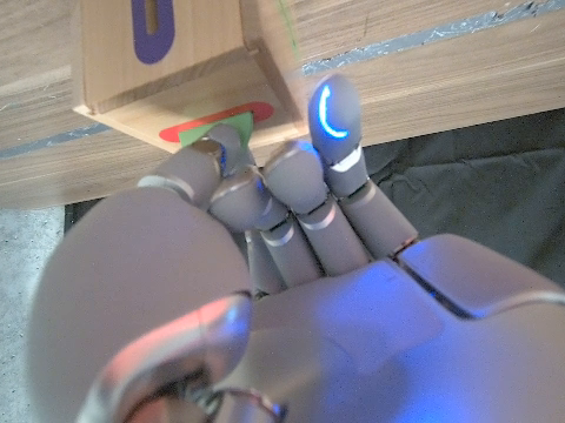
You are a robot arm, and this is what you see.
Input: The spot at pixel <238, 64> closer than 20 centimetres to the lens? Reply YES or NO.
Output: YES
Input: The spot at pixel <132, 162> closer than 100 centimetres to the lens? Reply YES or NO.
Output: YES
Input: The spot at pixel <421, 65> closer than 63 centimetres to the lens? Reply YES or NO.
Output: YES
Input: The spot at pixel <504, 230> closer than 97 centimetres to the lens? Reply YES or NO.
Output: YES
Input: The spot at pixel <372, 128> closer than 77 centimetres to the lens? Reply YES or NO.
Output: YES
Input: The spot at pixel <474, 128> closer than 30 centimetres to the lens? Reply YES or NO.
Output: NO
